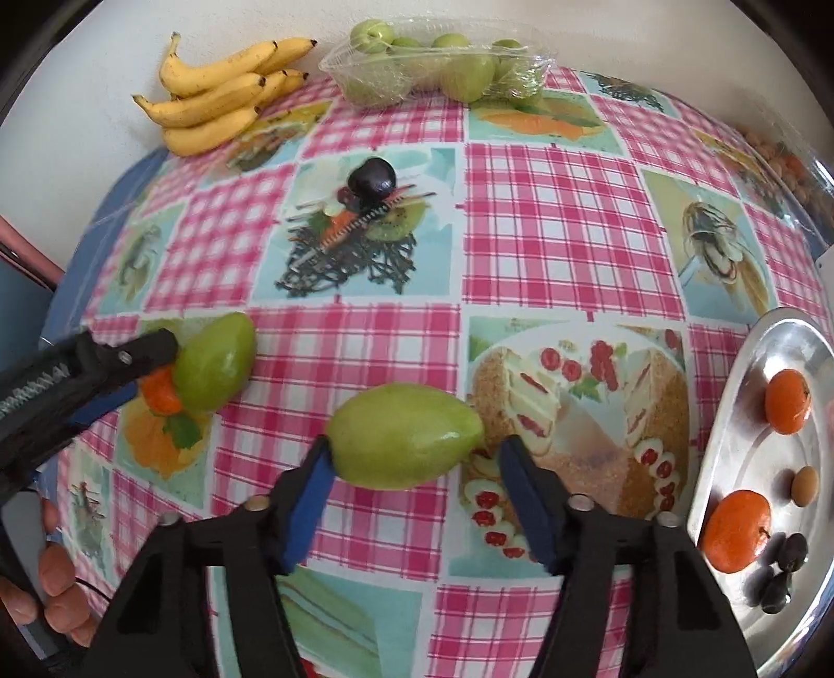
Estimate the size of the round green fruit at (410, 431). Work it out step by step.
Actual span: about 5.3 cm
Endpoints: (332, 453), (477, 414)
Span in pixels = sqrt((477 - 332)^2 + (453 - 414)^2) = 150 px
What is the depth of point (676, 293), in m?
0.130
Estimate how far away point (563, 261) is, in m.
0.147
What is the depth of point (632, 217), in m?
0.147
